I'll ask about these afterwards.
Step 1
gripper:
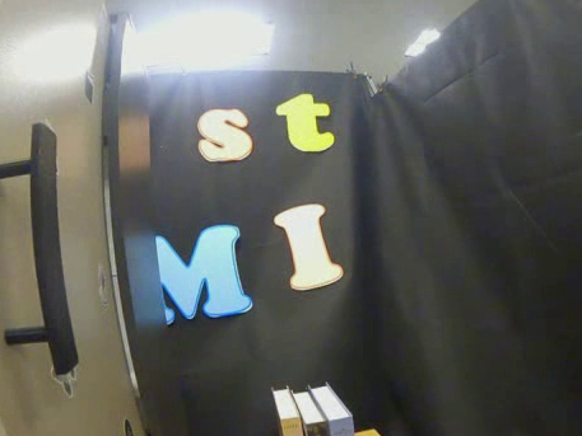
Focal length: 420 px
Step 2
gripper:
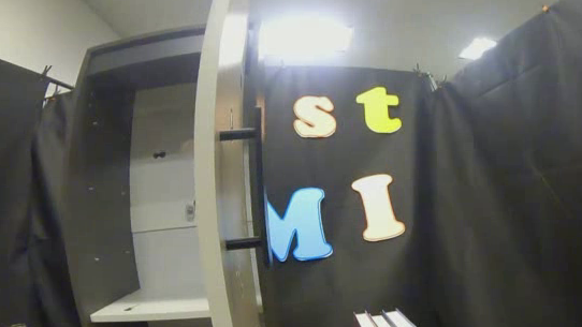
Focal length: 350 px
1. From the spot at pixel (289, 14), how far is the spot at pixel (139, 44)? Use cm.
251.4 centimetres
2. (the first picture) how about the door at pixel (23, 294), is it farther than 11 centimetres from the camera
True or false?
true
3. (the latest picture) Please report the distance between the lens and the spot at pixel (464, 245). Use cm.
108.5 centimetres
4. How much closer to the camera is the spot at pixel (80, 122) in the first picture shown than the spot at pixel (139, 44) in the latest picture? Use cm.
27.9 centimetres
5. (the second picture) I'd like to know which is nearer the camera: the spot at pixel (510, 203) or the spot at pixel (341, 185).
the spot at pixel (510, 203)
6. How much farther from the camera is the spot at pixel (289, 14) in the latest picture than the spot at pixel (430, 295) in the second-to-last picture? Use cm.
175.2 centimetres
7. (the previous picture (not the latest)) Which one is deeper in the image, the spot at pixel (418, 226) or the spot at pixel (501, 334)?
the spot at pixel (418, 226)
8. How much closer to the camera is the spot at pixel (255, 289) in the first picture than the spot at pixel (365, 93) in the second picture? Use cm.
37.0 centimetres
